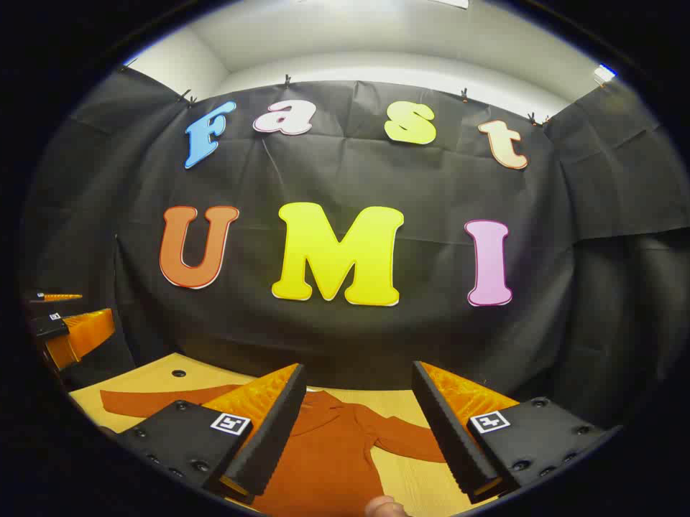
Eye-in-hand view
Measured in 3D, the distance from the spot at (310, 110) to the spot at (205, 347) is 885 mm.
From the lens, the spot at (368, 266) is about 568 mm away.
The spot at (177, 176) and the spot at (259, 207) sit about 340 mm from each other.
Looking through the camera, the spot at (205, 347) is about 556 mm away.
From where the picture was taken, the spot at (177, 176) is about 546 mm away.
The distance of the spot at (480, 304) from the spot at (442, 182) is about 406 mm.
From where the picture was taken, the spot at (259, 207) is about 576 mm away.
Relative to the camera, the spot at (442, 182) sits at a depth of 565 mm.
